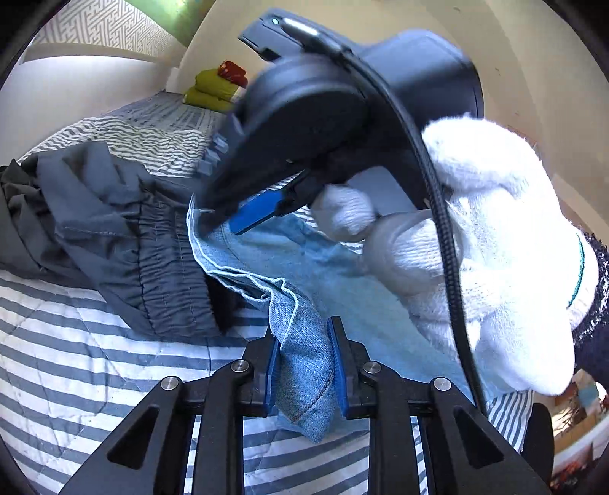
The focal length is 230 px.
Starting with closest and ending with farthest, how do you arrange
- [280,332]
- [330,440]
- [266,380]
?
1. [266,380]
2. [280,332]
3. [330,440]

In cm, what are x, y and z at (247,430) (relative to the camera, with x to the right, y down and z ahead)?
(-4.0, 11.7, 12.5)

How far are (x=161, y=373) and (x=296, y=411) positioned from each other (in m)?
0.104

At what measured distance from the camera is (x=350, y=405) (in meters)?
0.061

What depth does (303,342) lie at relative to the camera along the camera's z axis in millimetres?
95

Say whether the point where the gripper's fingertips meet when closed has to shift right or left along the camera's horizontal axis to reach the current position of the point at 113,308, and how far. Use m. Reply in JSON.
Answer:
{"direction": "left", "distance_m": 0.149}

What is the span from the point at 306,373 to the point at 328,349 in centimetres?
1.4

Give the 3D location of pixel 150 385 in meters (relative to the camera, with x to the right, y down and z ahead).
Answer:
(-0.104, 0.085, 0.115)

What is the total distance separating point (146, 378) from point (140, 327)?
0.129 feet

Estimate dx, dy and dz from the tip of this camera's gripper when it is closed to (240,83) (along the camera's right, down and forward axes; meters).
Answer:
(-0.389, -1.084, 0.942)

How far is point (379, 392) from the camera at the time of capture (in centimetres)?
6.1

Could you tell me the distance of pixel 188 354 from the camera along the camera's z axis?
0.149 metres

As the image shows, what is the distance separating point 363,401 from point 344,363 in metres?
0.018

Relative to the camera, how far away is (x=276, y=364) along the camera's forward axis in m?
0.084

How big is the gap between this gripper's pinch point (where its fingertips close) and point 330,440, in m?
0.107

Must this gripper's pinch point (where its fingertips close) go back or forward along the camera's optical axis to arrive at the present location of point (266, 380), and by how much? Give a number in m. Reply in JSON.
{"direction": "back", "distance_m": 0.060}

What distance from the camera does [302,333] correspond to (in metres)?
0.097

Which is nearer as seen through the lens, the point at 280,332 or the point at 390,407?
the point at 390,407

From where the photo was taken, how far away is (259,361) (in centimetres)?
8.0

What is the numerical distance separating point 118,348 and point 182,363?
0.052 meters

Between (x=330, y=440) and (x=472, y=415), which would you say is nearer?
(x=472, y=415)

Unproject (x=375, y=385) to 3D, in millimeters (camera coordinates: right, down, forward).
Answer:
(23, 41, 65)

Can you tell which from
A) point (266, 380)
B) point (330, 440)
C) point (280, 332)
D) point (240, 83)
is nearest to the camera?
point (266, 380)

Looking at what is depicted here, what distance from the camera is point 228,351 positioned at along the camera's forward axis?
167mm

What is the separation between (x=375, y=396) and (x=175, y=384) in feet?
0.215

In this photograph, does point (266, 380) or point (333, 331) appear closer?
point (266, 380)

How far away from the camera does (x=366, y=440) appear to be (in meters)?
0.148
